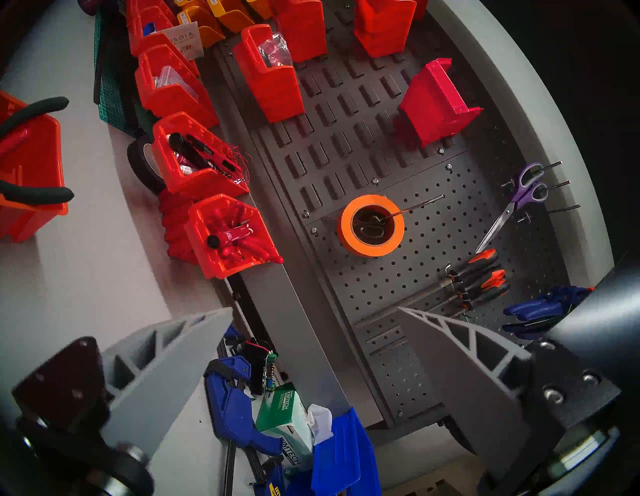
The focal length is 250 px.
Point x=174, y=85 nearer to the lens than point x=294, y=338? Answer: Yes
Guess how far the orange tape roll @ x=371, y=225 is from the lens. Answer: The depth is 17.5 inches.
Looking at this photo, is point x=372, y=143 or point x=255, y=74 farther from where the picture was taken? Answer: Point x=372, y=143 is deeper.
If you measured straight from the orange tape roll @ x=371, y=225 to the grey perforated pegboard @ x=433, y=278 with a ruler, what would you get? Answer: ~6.6 inches
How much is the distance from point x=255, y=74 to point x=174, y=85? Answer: They're about 4.8 inches apart.
